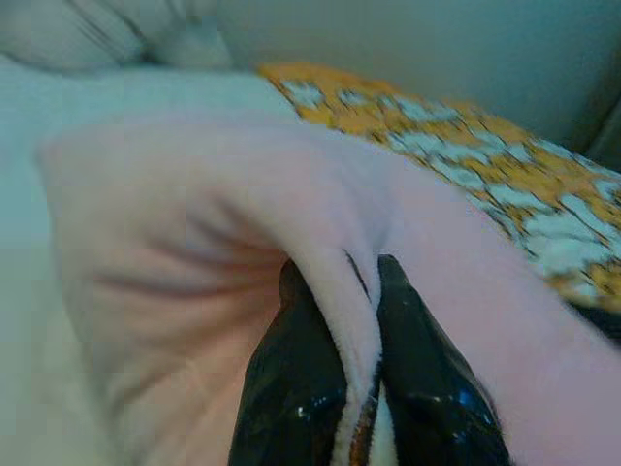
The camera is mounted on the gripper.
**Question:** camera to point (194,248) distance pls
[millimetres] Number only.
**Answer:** 107

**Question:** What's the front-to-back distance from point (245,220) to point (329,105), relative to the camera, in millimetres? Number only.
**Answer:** 756

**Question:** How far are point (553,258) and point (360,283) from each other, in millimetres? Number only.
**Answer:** 537

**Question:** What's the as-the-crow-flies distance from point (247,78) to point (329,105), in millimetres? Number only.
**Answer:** 207

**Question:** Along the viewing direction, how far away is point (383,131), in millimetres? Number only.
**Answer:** 783

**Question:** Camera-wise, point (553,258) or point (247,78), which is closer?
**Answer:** point (553,258)

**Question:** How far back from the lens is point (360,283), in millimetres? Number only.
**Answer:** 66

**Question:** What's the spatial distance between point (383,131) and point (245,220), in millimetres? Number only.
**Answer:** 740

